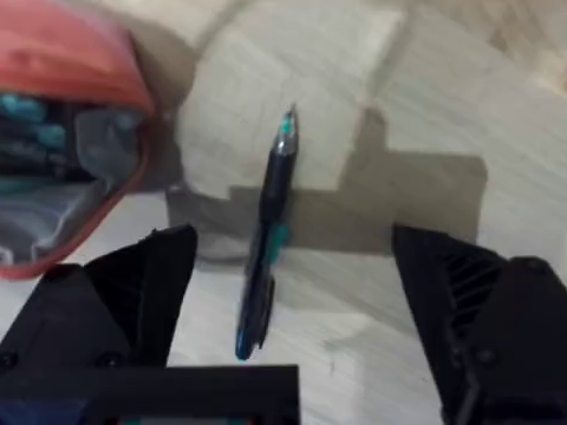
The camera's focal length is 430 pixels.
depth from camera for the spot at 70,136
17.5 centimeters.

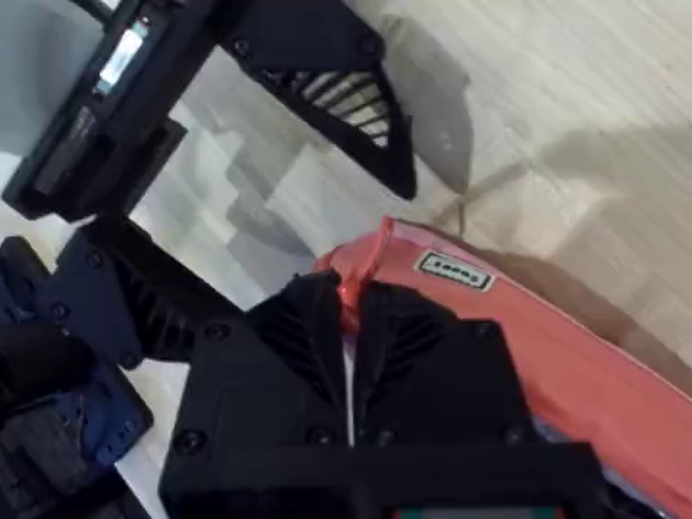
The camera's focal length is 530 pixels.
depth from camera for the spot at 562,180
26.8 centimeters.

